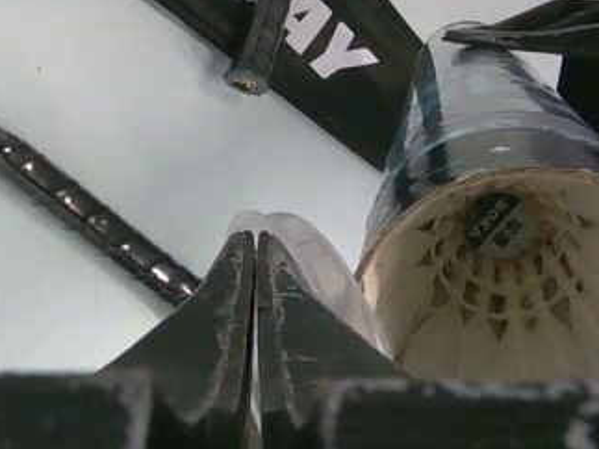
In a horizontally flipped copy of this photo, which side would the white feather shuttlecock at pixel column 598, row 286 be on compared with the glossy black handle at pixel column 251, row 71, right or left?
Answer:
left
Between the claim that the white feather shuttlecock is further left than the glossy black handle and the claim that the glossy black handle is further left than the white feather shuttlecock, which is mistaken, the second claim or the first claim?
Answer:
the first claim
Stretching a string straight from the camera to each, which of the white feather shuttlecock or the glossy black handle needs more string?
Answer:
the glossy black handle
